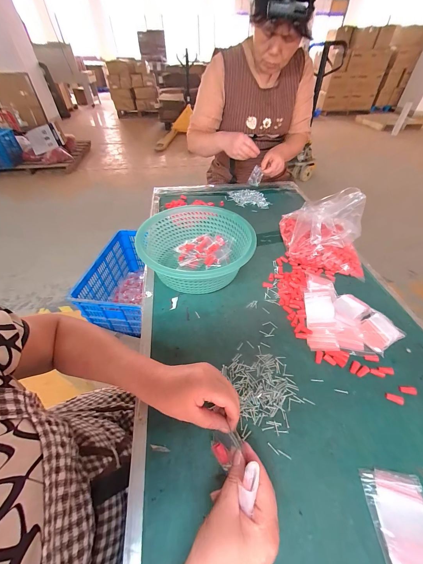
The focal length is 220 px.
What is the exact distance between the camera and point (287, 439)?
32.9cm

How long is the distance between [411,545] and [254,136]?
1.177m

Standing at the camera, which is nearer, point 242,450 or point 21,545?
point 21,545

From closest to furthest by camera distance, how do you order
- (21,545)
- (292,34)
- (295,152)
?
(21,545) < (292,34) < (295,152)

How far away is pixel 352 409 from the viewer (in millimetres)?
359

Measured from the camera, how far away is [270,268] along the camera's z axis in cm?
60.7

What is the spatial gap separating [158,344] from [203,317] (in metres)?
0.111

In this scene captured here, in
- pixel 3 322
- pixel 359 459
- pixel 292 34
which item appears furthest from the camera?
pixel 292 34

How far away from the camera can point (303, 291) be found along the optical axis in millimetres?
514

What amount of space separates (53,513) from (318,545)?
29.4 cm

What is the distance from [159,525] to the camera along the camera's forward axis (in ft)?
0.897

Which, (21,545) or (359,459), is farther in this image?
(359,459)

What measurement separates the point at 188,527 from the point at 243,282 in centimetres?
44.5

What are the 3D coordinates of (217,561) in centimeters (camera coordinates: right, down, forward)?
(0.6, 24.8, 19.6)

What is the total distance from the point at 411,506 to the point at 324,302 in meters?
0.311

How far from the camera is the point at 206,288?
0.517 meters

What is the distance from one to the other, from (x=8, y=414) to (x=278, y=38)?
43.70 inches

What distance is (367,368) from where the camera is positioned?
0.403 m

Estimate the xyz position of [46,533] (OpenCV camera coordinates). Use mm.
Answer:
(-133, 204, 181)

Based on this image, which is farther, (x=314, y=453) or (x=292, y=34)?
(x=292, y=34)

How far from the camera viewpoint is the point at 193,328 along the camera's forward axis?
0.468 metres

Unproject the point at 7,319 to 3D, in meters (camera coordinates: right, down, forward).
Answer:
(-0.236, 0.043, 0.261)

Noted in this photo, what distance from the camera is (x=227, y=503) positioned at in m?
0.221
